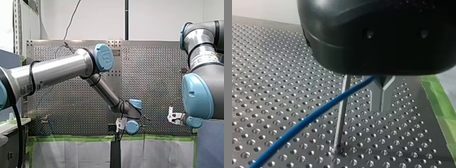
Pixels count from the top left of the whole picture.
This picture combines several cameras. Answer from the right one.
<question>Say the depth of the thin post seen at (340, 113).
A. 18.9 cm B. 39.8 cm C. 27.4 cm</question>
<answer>C.</answer>
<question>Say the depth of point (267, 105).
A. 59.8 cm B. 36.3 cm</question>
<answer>B.</answer>
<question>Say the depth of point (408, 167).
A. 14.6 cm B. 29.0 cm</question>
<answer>B.</answer>
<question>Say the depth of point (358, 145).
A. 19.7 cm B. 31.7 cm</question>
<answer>B.</answer>
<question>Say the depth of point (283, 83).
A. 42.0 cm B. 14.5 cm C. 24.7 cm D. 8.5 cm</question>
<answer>A.</answer>
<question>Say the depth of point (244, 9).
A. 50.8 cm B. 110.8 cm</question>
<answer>B.</answer>
